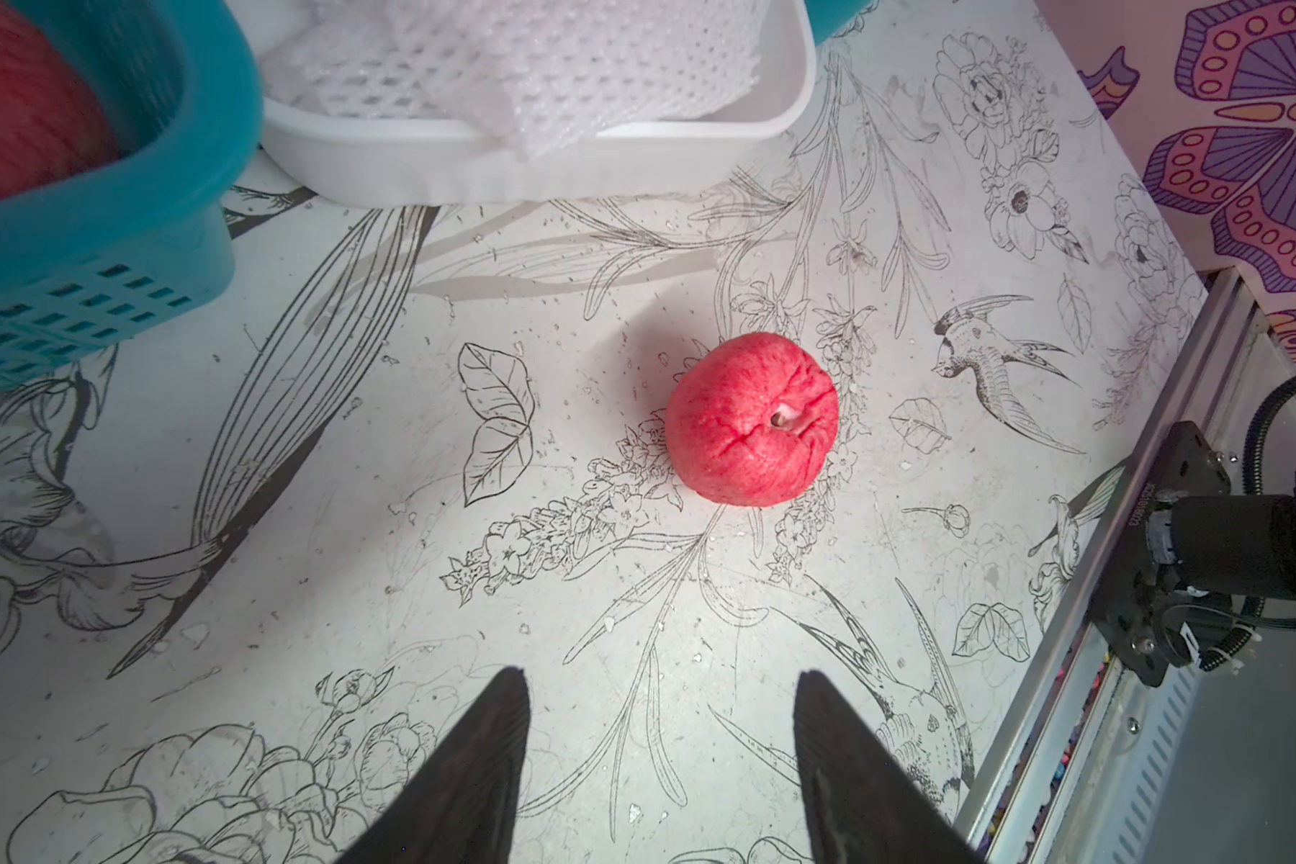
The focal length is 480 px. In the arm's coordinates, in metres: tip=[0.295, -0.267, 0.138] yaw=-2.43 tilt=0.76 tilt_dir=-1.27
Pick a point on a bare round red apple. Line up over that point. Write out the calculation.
Bare round red apple: at (753, 403)
Going straight down, the gripper lands at: (563, 608)
Error right in the image: about 0.058 m
Error up in the image: about 0.075 m
Image right, in the arm's axes = (cos(yaw), sin(yaw)) = (cos(-2.43), sin(-2.43)) = (-0.757, -0.653)
Image up, in the arm's axes = (-sin(yaw), cos(yaw)) = (0.653, -0.757)
Move = error right * image right + error up * image up = 0.058 * (-0.757, -0.653) + 0.075 * (0.653, -0.757) = (0.005, -0.095) m
Target = tip + move = (0.295, -0.267) + (0.005, -0.095) = (0.300, -0.362) m
Length of the move = sqrt(0.005^2 + (-0.095)^2) = 0.095 m
Lined up before moving (within 0.02 m)? 0.095 >= 0.02, so no
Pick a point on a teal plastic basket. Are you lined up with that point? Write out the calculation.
Teal plastic basket: at (114, 247)
Going straight down, the gripper lands at: (563, 608)
Error right in the image: about -0.107 m
Error up in the image: about 0.082 m
Image right, in the arm's axes = (cos(yaw), sin(yaw)) = (cos(-2.43), sin(-2.43)) = (-0.757, -0.653)
Image up, in the arm's axes = (-sin(yaw), cos(yaw)) = (0.653, -0.757)
Move = error right * image right + error up * image up = -0.107 * (-0.757, -0.653) + 0.082 * (0.653, -0.757) = (0.135, 0.008) m
Target = tip + move = (0.295, -0.267) + (0.135, 0.008) = (0.430, -0.259) m
Length of the move = sqrt(0.135^2 + 0.008^2) = 0.135 m
Lined up (within 0.02 m)? 0.135 >= 0.02, so no
